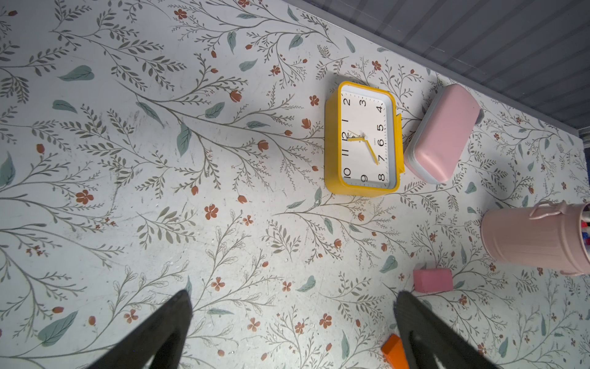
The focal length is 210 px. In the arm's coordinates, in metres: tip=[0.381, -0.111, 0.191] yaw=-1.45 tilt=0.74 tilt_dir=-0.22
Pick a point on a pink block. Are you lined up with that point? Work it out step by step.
Pink block: pixel (432, 280)
Going straight down, the gripper lands at: (253, 259)
Offset right in the image ≈ 0.261 m
Offset up in the image ≈ -0.035 m
Image right, in the arm's axes = (cos(yaw), sin(yaw)) = (cos(-1.45), sin(-1.45)) = (0.121, -0.993)
Image up, in the arm's axes = (-sin(yaw), cos(yaw)) = (0.993, 0.121)
Move = offset right × image right + offset up × image up = 0.261 × (0.121, -0.993) + (-0.035) × (0.993, 0.121) = (-0.003, -0.263) m
Target = tip + move = (0.381, -0.111) + (-0.003, -0.263) = (0.378, -0.374) m
Distance to move = √((-0.003)² + (-0.263)²) = 0.263 m
Lined up (within 0.02 m)? 0.263 ≥ 0.02, so no
